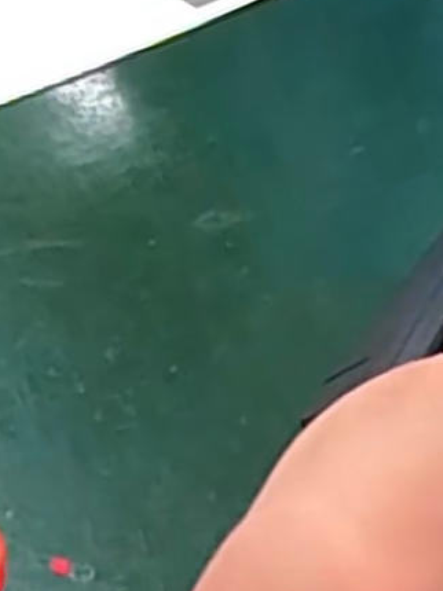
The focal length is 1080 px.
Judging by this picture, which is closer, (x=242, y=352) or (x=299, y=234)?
(x=242, y=352)

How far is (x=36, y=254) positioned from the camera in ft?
0.92

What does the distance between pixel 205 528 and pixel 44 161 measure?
13.2 cm

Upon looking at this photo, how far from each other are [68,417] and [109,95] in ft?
0.42

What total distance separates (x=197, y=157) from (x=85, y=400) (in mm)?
101

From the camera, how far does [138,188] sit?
30.2 cm

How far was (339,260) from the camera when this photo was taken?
0.28m

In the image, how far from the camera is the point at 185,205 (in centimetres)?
29.8

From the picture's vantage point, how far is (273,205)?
0.991ft

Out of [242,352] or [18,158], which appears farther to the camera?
[18,158]

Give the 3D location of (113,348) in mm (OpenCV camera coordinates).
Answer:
(-25, 12, 254)

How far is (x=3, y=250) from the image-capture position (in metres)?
0.28

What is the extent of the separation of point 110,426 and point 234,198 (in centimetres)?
9.0

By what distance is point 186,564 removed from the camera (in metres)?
0.21

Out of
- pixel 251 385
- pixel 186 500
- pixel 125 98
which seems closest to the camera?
pixel 186 500

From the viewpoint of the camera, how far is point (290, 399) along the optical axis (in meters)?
0.24

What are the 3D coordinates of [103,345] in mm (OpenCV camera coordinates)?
(-28, 12, 255)

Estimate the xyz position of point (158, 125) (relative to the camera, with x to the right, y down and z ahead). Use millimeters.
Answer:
(-19, -49, 324)

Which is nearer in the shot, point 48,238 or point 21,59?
point 48,238

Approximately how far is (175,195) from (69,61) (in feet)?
0.54

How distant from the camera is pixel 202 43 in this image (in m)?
0.36

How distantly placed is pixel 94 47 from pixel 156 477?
251mm

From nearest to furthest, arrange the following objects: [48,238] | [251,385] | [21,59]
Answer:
[251,385] < [48,238] < [21,59]
